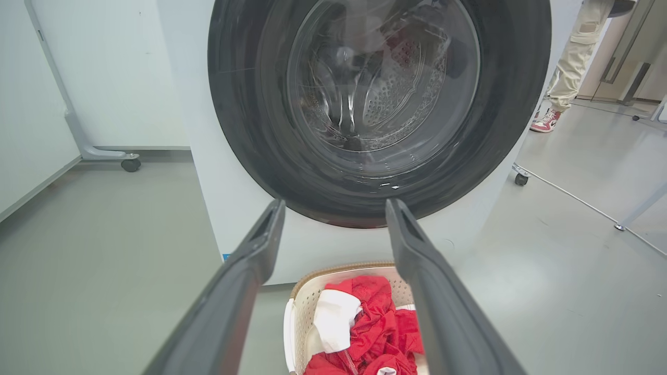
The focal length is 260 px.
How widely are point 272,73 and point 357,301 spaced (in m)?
0.386

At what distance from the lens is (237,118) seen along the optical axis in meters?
0.356

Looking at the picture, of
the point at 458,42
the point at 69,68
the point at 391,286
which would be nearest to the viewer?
the point at 458,42

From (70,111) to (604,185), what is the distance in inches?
102.82

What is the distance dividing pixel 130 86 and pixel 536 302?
1.656 meters

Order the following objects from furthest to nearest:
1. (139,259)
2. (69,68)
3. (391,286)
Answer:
(69,68)
(139,259)
(391,286)

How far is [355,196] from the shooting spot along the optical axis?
18.08 inches

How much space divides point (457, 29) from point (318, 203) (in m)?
0.341

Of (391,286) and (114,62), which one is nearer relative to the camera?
(391,286)

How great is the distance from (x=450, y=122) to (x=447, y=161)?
69 millimetres

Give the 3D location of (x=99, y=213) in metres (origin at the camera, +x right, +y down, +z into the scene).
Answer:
(-0.826, 0.049, 0.858)

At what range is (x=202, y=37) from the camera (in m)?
0.312

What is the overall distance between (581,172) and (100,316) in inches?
83.84

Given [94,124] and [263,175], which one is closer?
[263,175]

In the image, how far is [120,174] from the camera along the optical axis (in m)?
1.101

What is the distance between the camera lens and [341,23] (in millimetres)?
330

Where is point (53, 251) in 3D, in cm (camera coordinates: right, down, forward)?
(-83.0, 15.1, 70.0)

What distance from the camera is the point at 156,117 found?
3.711 ft

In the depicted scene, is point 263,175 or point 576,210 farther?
point 576,210

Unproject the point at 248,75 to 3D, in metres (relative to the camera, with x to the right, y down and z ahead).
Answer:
(-0.111, -0.160, 0.324)

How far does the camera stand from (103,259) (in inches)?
27.23

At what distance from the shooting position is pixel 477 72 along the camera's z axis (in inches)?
15.67

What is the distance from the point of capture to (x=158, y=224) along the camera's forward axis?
2.747 feet
